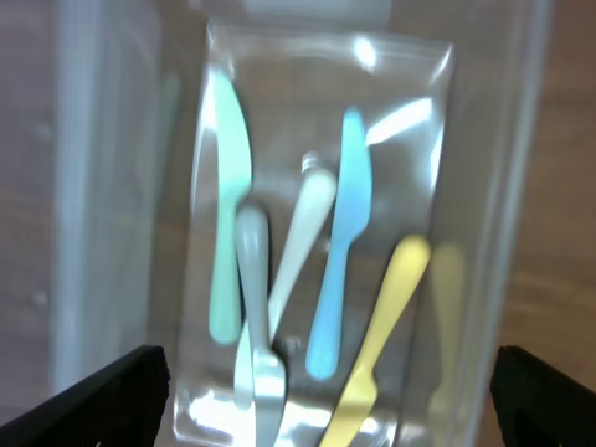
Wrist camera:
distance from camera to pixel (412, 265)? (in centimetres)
24.8 cm.

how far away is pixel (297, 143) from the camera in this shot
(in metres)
About 0.262 m.

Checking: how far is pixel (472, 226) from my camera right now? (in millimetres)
The depth is 252 mm.

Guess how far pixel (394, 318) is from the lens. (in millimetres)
Looks like 259 mm.

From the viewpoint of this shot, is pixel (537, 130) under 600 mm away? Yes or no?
yes

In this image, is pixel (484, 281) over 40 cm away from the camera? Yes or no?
no

